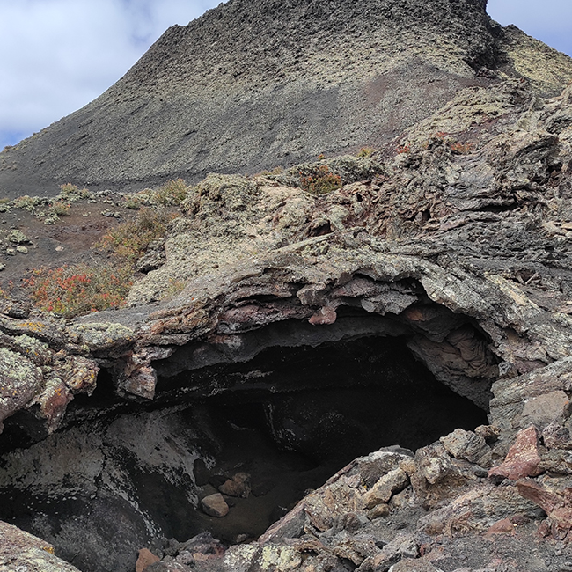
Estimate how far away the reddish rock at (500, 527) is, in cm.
359.0
